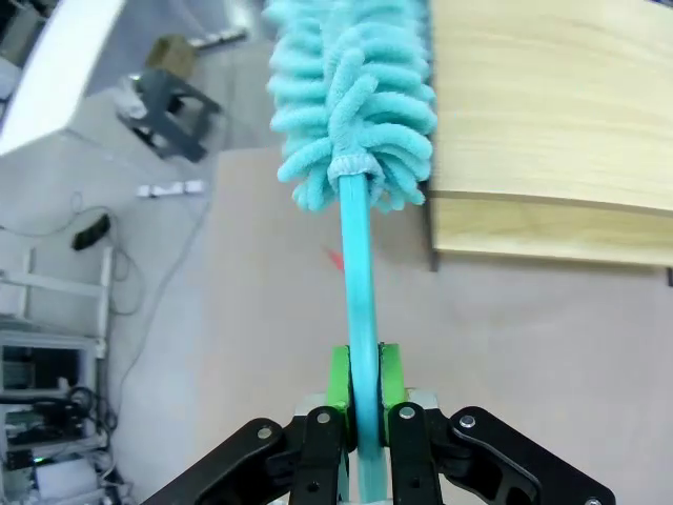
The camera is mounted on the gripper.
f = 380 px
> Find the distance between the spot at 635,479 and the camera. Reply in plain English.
The depth is 0.400m.
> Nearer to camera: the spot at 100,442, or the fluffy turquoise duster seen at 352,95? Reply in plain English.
The fluffy turquoise duster seen at 352,95, by the look of it.
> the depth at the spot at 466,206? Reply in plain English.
Maybe 0.391m.
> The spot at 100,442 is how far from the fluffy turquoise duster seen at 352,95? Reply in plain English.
Roughly 2.185m.
